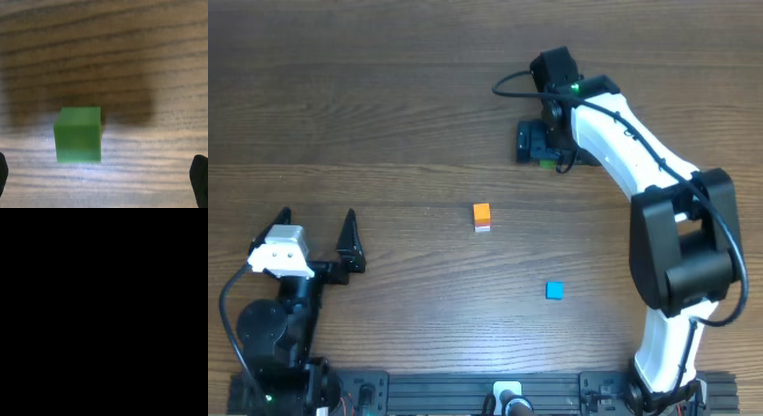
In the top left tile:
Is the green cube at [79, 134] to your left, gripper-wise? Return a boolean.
true
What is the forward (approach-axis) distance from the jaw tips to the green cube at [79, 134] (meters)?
0.013 meters
